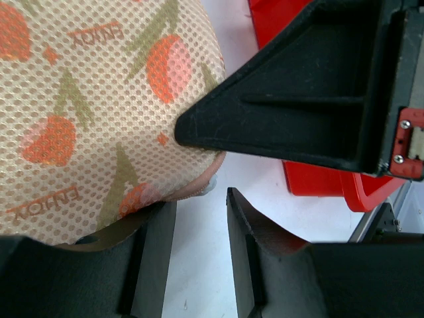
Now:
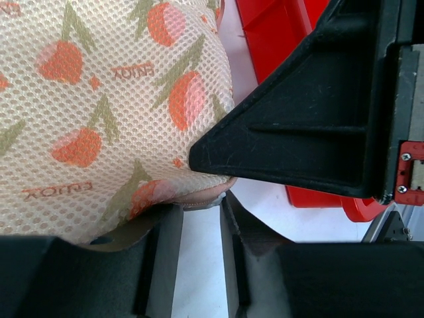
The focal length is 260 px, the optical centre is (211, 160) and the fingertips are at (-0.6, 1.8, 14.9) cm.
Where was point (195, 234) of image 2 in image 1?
[193, 219]
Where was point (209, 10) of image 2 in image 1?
out of view
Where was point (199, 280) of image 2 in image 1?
[198, 265]
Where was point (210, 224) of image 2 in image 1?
[209, 209]
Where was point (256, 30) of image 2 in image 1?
[262, 10]
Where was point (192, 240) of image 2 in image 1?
[191, 224]
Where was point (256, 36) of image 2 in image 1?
[262, 15]
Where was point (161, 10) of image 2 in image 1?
out of view
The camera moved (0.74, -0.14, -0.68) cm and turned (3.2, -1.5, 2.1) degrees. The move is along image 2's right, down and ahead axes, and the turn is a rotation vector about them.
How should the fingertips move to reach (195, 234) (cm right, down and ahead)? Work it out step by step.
Same point in image 1: (193, 219)
Lens distortion: small
With the camera's turn undone = (193, 219) rotated by (-3.2, 1.5, -2.1) degrees = (202, 235)
Shift in x = 202 - 195 = 7 px, too small to triangulate
Depth ≈ 20.7 cm
Right of the camera = (x - centre x) * depth / focal length = (195 - 211) * 20.7 / 260 = -1.3 cm
Down from the camera = (y - centre y) * depth / focal length = (234 - 160) * 20.7 / 260 = 5.9 cm
Offset = (right, down, depth) - fingertips = (-1.3, 5.9, 20.7) - (-0.6, 1.8, 14.9) = (-0.7, 4.1, 5.8) cm
Would the fingertips close on that exact spot? no
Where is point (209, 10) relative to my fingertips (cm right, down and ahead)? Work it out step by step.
Same point in image 1: out of view, so can't triangulate
Depth ≈ 16.6 cm
Right of the camera = (x - centre x) * depth / focal length = (209 - 211) * 16.6 / 260 = -0.1 cm
Down from the camera = (y - centre y) * depth / focal length = (10 - 160) * 16.6 / 260 = -9.6 cm
Offset = (right, down, depth) - fingertips = (-0.1, -9.6, 16.6) - (-0.6, 1.8, 14.9) = (0.5, -11.4, 1.7) cm
Would the fingertips close on that exact spot? no
